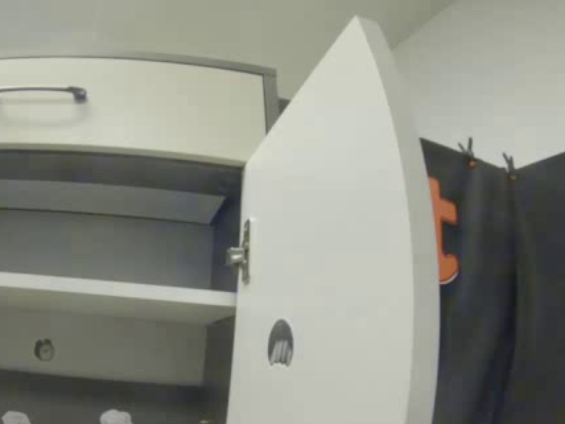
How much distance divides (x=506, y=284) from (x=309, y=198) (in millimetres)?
868

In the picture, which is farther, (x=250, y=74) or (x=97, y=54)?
(x=250, y=74)

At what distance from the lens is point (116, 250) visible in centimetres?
60.9

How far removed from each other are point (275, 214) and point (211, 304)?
4.30 inches

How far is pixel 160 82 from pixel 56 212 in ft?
1.019

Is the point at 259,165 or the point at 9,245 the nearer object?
the point at 259,165

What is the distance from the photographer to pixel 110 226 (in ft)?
2.037

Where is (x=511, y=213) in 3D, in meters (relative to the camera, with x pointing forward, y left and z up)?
(1.068, -0.644, 0.040)

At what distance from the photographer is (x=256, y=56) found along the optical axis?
7.914ft

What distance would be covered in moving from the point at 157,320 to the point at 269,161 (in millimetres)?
357

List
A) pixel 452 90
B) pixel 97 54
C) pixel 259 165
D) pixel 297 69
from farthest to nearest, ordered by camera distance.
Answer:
pixel 297 69
pixel 452 90
pixel 97 54
pixel 259 165

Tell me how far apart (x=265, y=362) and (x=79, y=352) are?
400 millimetres

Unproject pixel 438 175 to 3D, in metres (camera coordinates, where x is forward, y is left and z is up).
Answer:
(1.030, -0.400, 0.124)

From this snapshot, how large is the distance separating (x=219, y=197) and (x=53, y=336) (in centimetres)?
34.1

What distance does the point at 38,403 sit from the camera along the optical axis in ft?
1.567

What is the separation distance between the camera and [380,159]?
0.193 meters

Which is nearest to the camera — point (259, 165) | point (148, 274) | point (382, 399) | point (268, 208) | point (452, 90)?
point (382, 399)

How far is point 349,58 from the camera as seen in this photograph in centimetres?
23.2

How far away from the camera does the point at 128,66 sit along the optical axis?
452 mm

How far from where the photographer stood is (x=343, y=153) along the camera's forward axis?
22.9 cm

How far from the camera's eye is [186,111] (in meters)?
0.444

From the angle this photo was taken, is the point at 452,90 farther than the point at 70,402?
Yes

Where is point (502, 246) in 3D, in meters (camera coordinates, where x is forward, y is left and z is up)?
(0.984, -0.568, -0.057)
